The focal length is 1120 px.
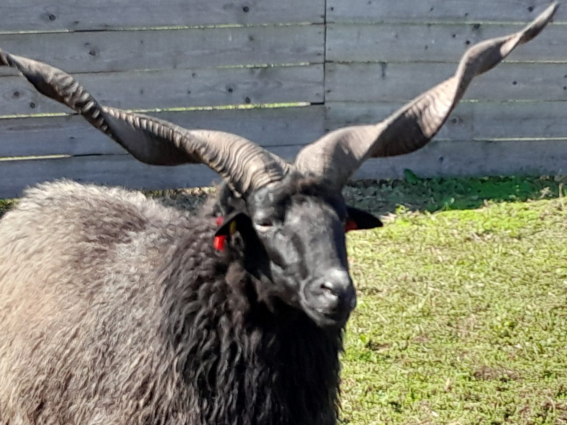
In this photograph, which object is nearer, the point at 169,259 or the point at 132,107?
the point at 169,259

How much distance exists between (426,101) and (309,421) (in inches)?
44.6

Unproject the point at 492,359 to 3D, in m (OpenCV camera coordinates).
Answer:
(1.05, 0.74, 5.63)

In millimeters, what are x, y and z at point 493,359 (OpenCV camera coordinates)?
(1057, 742, 5624)

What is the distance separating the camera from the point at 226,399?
139 inches

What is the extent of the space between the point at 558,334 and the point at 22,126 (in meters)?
3.67

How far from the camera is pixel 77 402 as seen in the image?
12.4ft

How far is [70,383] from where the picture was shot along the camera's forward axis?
381 centimetres

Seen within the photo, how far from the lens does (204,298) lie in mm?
3561

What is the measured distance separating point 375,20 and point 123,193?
3612 mm

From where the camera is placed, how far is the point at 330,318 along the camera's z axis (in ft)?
10.4

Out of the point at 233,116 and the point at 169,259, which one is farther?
the point at 233,116

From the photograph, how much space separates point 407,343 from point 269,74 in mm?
2572

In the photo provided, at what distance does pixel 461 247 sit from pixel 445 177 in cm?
121

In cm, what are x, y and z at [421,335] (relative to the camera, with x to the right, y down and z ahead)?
(73, 65, 586)

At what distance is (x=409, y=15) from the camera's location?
7751 millimetres

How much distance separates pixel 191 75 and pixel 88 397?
4.06 metres

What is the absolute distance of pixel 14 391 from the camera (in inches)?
155

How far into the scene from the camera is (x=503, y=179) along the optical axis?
8.09m

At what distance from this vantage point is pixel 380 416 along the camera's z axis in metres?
5.12

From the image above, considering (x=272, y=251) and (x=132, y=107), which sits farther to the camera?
(x=132, y=107)

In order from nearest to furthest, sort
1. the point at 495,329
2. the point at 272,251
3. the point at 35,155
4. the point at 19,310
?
the point at 272,251 → the point at 19,310 → the point at 495,329 → the point at 35,155

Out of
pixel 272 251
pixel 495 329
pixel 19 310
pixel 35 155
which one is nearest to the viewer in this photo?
pixel 272 251
